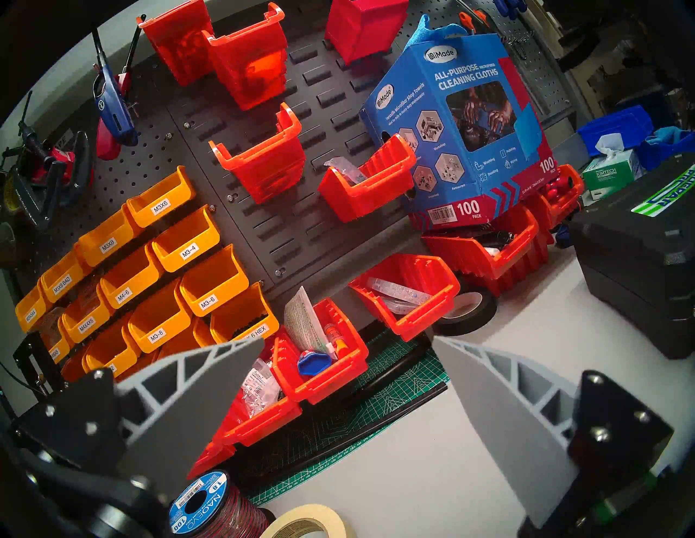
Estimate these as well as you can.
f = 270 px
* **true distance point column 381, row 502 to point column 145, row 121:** 0.650 m
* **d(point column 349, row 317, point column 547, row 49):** 0.908 m
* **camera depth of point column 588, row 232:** 0.263 m
